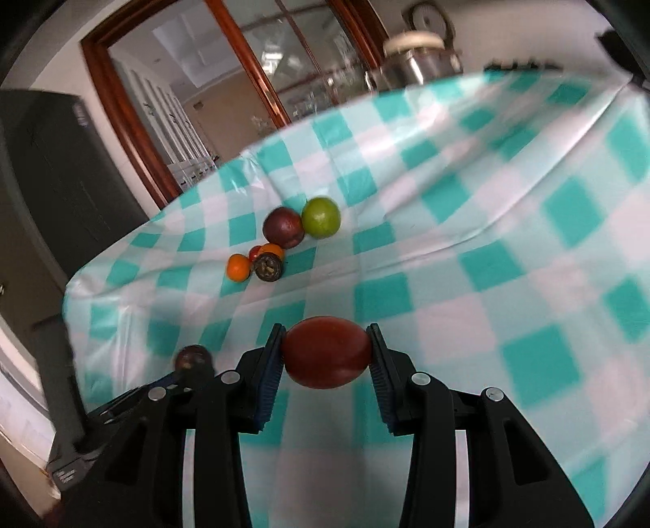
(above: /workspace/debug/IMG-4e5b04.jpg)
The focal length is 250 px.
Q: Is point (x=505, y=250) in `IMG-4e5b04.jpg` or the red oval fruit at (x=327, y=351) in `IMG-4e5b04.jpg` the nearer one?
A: The red oval fruit at (x=327, y=351) in `IMG-4e5b04.jpg`.
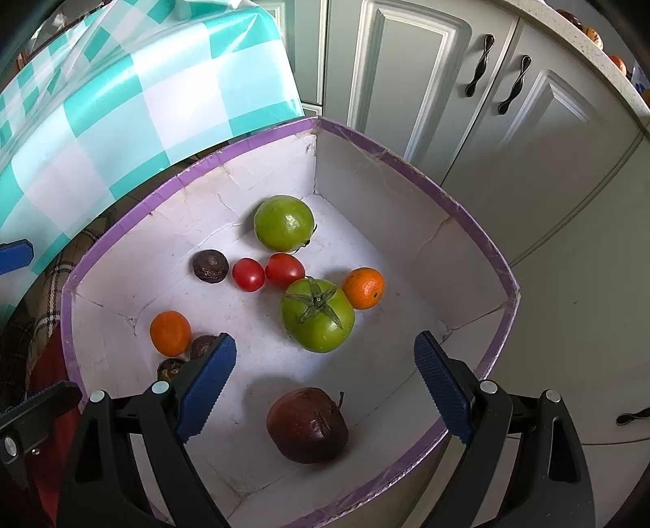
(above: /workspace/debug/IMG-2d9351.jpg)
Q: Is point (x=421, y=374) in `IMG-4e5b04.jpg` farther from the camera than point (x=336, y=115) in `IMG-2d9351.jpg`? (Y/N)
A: N.
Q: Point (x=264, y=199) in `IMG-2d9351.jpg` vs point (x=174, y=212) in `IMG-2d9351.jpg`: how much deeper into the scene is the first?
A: About 6.9 centimeters.
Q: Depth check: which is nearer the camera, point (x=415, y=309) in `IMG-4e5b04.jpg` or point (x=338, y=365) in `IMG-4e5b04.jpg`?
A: Point (x=338, y=365) in `IMG-4e5b04.jpg`.
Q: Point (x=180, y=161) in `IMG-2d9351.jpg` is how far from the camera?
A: About 15.6 centimeters.
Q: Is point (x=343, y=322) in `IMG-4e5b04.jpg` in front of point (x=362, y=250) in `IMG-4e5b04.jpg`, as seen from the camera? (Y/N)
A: Y.
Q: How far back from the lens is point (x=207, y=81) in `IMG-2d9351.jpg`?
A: About 12.3 centimeters.
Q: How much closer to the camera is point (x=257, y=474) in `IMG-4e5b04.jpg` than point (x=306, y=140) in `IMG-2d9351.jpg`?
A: 9.2 centimeters.
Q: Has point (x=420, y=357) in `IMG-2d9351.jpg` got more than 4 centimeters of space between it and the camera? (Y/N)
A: Y.
